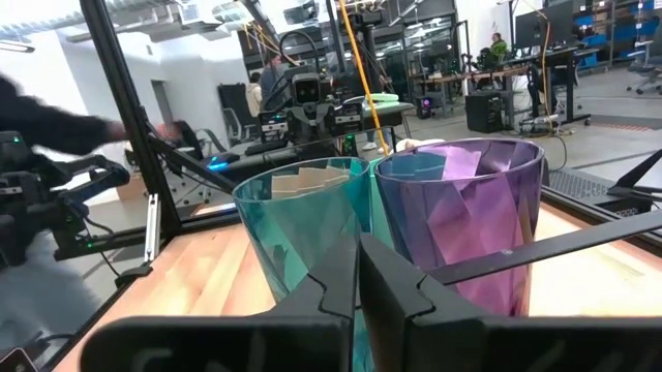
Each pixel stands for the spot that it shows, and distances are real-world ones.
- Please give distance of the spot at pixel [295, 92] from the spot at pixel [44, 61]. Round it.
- 5.3m
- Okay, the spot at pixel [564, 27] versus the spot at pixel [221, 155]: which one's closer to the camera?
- the spot at pixel [221, 155]
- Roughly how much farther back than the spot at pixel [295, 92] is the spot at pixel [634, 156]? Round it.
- 2.4m
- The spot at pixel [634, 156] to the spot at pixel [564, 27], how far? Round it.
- 1.7m
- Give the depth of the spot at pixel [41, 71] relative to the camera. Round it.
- 4.3m
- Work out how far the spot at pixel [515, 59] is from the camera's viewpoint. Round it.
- 4.2m
